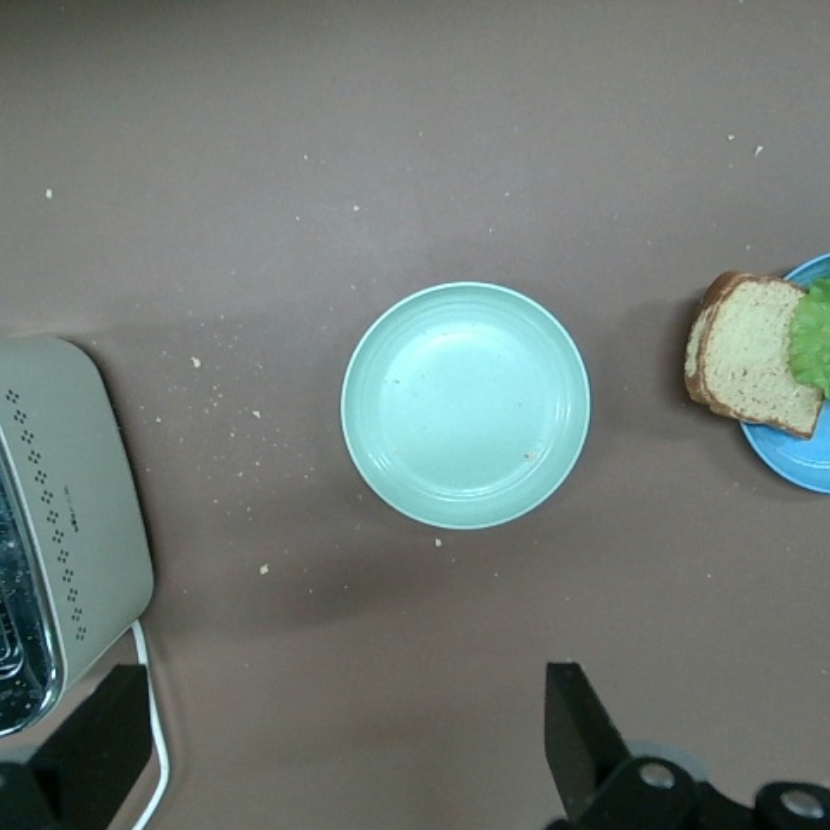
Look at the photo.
Question: Estimate the position of the brown bread slice with respect to the gripper's fingertips: three numbers x, y, z in cm, camera axes x right, y down, z forward.
Answer: (27.8, -11.3, 33.2)

Question: Using the camera's axis convention (x right, y down, z forward), give the vector in cm that goes from the gripper's fingertips to the toaster.
Answer: (-20.6, -1.3, 24.8)

